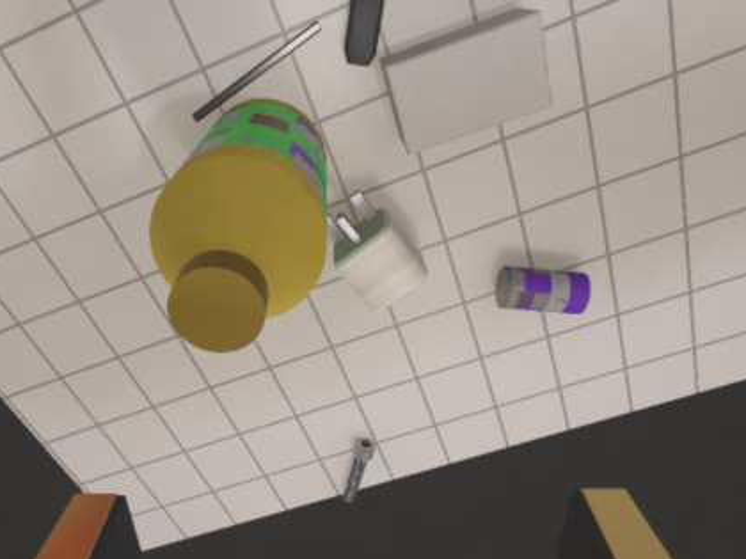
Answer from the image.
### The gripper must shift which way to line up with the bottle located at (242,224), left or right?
The bottle located at (242,224)? left.

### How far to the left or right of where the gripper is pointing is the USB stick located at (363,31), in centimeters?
It's 0.9 cm right.

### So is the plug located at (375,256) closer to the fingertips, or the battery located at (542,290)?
The closer one is the plug.

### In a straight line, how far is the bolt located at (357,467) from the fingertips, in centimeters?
30.3 cm from the fingertips.

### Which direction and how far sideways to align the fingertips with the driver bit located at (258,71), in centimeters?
Roughly 4.4 cm left.

